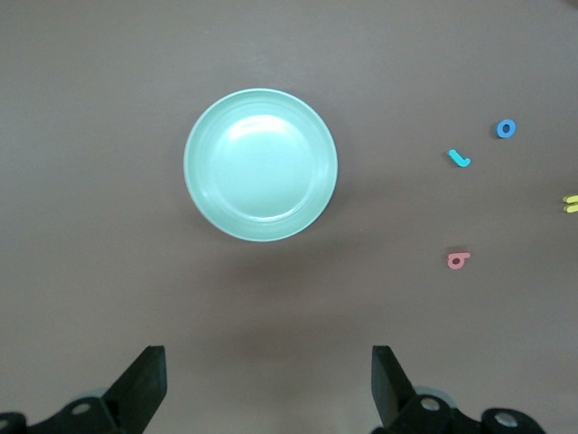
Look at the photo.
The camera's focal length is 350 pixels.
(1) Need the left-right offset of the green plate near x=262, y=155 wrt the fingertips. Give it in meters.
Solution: Best guess: 0.030 meters to the left.
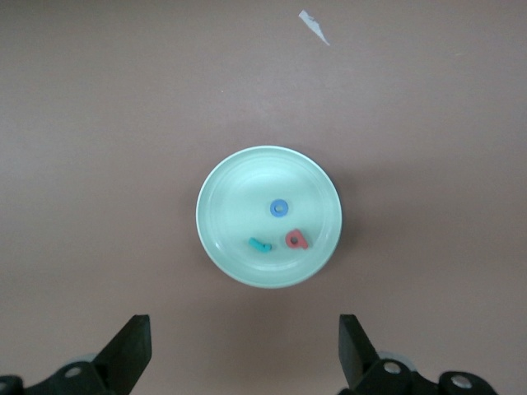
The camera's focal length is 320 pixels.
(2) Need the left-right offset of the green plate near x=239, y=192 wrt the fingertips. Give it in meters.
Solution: Best guess: 0.028 meters to the left.
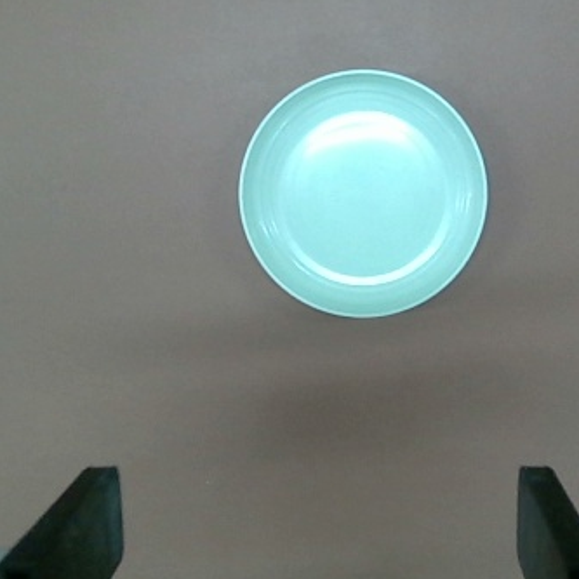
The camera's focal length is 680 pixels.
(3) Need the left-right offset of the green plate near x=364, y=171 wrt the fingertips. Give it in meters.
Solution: Best guess: 0.010 meters to the right.
